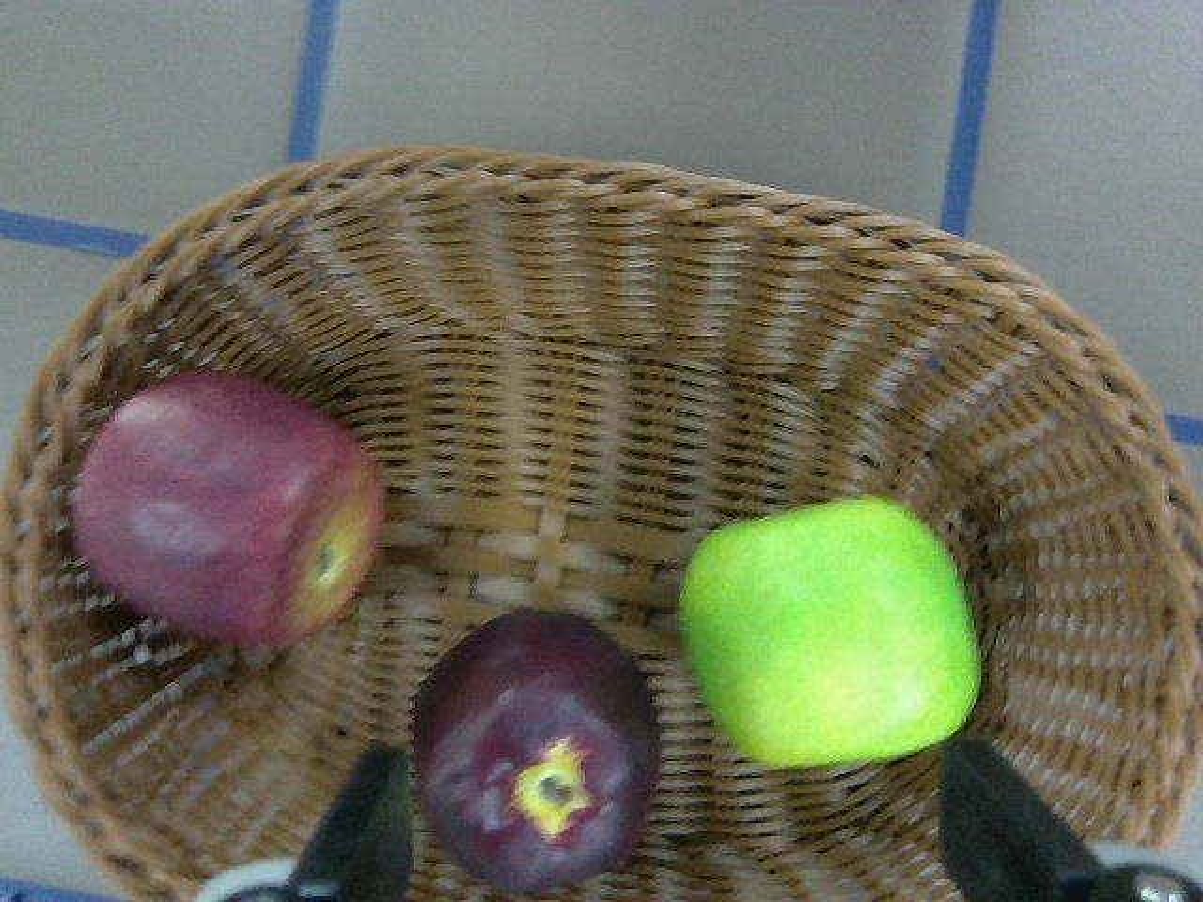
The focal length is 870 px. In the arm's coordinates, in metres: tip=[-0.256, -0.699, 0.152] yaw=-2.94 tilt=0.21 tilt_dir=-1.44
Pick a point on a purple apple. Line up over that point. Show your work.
Purple apple: pixel (536, 733)
Spot straight below the gripper: (644, 681)
Error right in the picture ≈ -0.030 m
Error up in the picture ≈ -0.009 m
Picture right, in the arm's axes = (cos(yaw), sin(yaw)) = (cos(-2.94), sin(-2.94)) = (-0.980, -0.200)
Picture up, in the arm's axes = (-sin(yaw), cos(yaw)) = (0.200, -0.980)
Move = error right * picture right + error up * picture up = -0.030 * (-0.980, -0.200) + (-0.009) * (0.200, -0.980) = (0.028, 0.015) m
Target = tip + move = (-0.256, -0.699) + (0.028, 0.015) = (-0.228, -0.684) m
Distance to move = sqrt(0.028^2 + 0.015^2) = 0.032 m
Lined up already (within 0.02 m)? 0.032 >= 0.02, so no
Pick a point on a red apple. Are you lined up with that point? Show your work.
Red apple: pixel (228, 512)
Spot straight below the gripper: (644, 681)
Error right in the picture ≈ -0.109 m
Error up in the picture ≈ 0.051 m
Picture right, in the arm's axes = (cos(yaw), sin(yaw)) = (cos(-2.94), sin(-2.94)) = (-0.980, -0.200)
Picture up, in the arm's axes = (-sin(yaw), cos(yaw)) = (0.200, -0.980)
Move = error right * picture right + error up * picture up = -0.109 * (-0.980, -0.200) + 0.051 * (0.200, -0.980) = (0.117, -0.028) m
Target = tip + move = (-0.256, -0.699) + (0.117, -0.028) = (-0.139, -0.727) m
Distance to move = sqrt(0.117^2 + (-0.028)^2) = 0.120 m
Lined up (within 0.02 m)? 0.120 >= 0.02, so no
